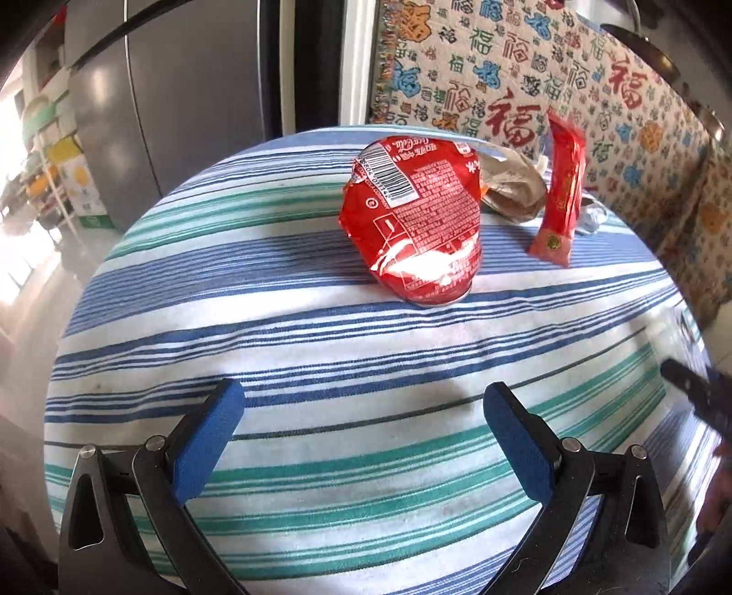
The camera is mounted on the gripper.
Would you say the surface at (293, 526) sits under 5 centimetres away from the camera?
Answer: No
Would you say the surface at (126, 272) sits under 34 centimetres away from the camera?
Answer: Yes
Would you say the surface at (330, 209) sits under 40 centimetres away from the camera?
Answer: Yes
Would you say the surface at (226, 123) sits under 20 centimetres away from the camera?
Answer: No
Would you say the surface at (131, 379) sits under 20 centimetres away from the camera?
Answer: Yes
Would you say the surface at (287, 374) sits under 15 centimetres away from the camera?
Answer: Yes
